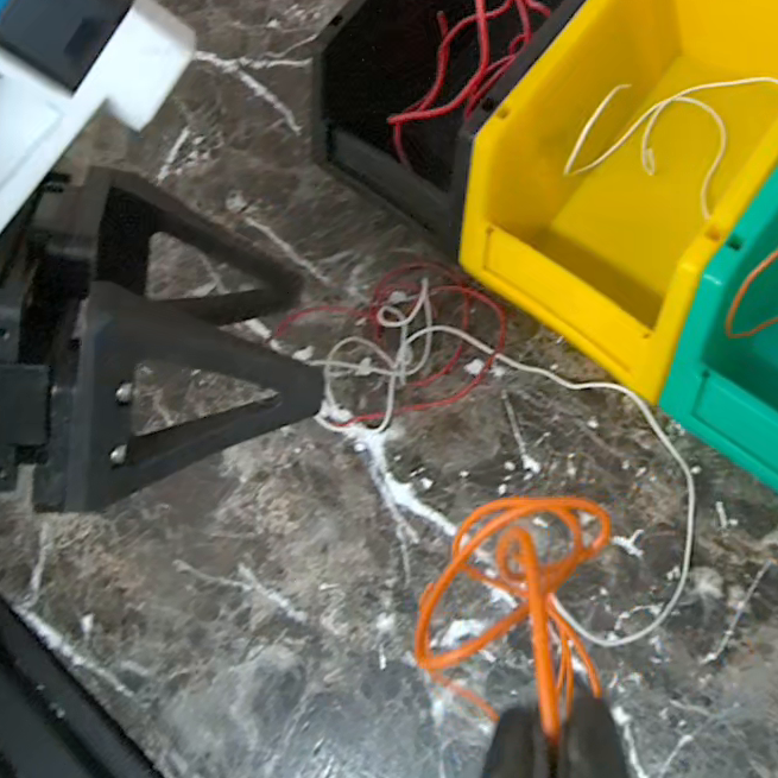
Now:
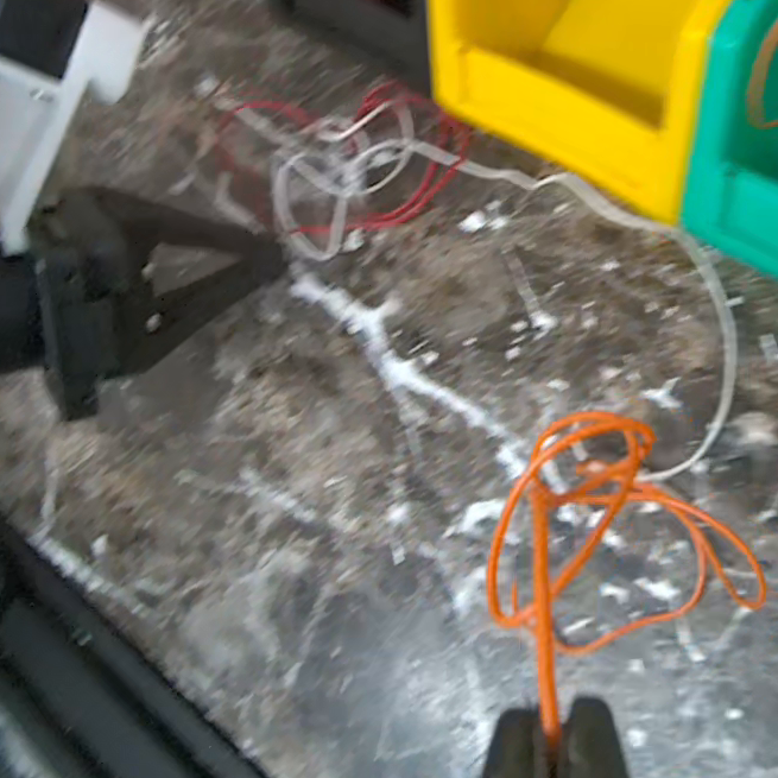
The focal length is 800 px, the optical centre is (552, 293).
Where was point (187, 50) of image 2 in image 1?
[219, 166]
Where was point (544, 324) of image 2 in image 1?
[532, 467]
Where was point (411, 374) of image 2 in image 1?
[408, 496]
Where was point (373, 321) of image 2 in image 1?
[377, 442]
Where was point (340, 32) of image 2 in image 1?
[373, 187]
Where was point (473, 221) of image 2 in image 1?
[475, 366]
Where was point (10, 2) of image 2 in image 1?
moved
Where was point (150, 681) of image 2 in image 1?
[127, 758]
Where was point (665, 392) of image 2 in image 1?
[632, 541]
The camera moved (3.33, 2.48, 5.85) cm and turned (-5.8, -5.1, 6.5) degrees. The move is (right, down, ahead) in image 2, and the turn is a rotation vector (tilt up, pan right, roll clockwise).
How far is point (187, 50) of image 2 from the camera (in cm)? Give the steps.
Same point in image 1: (219, 166)
Lens distortion: small, but non-square pixels can throw off triangulation
Depth ≈ 45.8 cm
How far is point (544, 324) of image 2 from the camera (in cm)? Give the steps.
Same point in image 1: (532, 467)
Lens distortion: small, but non-square pixels can throw off triangulation
Depth ≈ 31.8 cm
